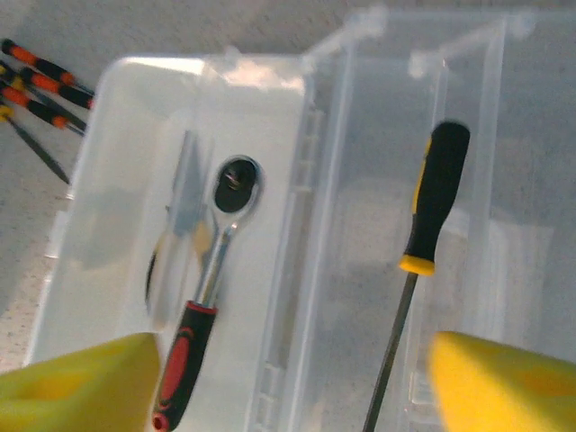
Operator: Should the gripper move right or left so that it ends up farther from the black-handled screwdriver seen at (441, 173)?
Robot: left
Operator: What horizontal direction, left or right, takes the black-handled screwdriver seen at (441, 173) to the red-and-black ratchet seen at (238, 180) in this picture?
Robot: left
